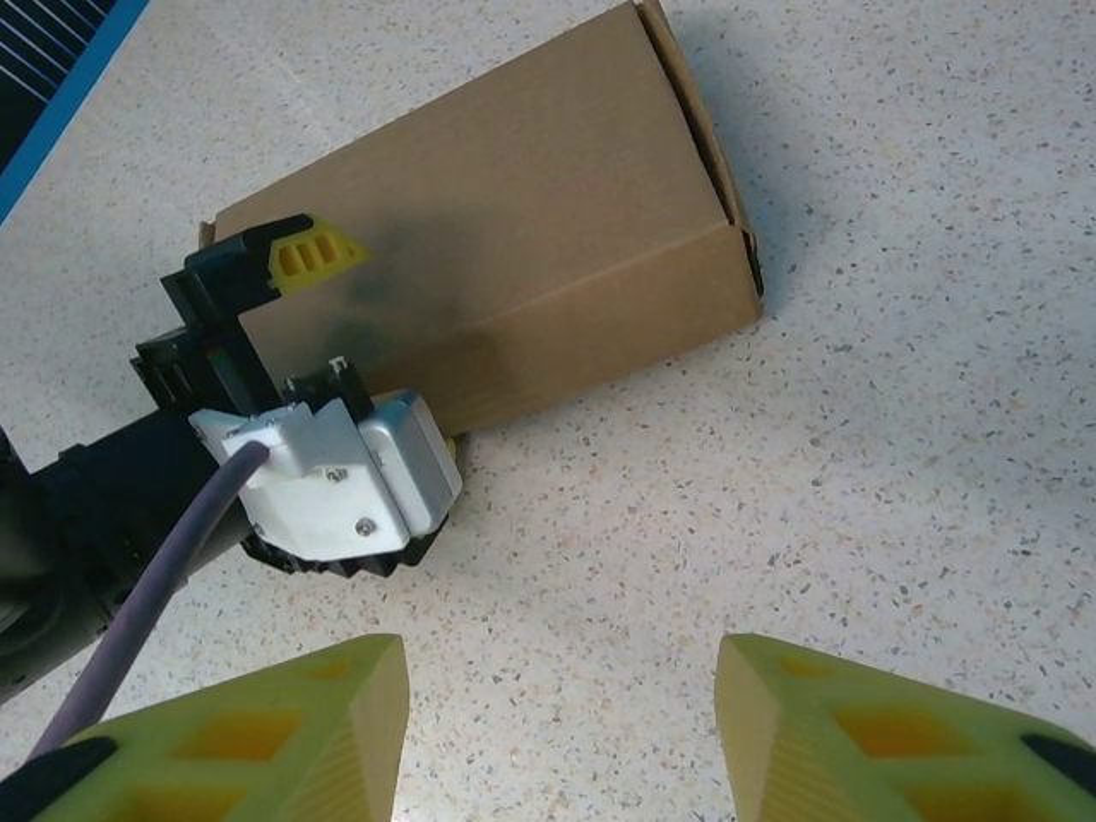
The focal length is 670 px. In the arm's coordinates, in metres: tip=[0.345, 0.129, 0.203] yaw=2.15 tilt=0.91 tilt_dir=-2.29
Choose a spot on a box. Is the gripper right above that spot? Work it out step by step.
Box: at (550, 221)
Where the gripper would land: (725, 691)
Gap right in the image ~ -0.047 m
Gap up in the image ~ 0.187 m
Image right, in the arm's axes = (cos(yaw), sin(yaw)) = (cos(2.15), sin(2.15)) = (-0.547, 0.837)
Image up, in the arm's axes = (-sin(yaw), cos(yaw)) = (-0.837, -0.547)
Move = gap right * image right + gap up * image up = -0.047 * (-0.547, 0.837) + 0.187 * (-0.837, -0.547) = (-0.131, -0.142) m
Target = tip + move = (0.345, 0.129) + (-0.131, -0.142) = (0.214, -0.013) m
Length of the move = sqrt((-0.131)**2 + (-0.142)**2) = 0.193 m
Lined up (within 0.02 m)? 0.193 >= 0.02, so no
